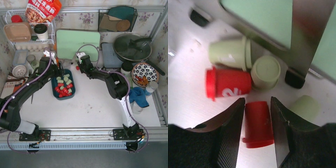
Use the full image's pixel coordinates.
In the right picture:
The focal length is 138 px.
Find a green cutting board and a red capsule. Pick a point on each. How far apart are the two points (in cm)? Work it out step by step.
Green cutting board: at (260, 17), depth ≈ 10.6 cm
Red capsule: at (257, 122), depth ≈ 12.8 cm
Gap across the image ≈ 8.7 cm
Depth gap = 12.8 − 10.6 = 2.2 cm
Total distance = √(gap across the image² + depth gap²) = √(8.7² + 2.2²) = 9.0 cm
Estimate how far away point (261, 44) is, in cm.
13.3
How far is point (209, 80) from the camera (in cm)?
12.3
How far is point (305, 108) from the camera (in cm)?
16.4
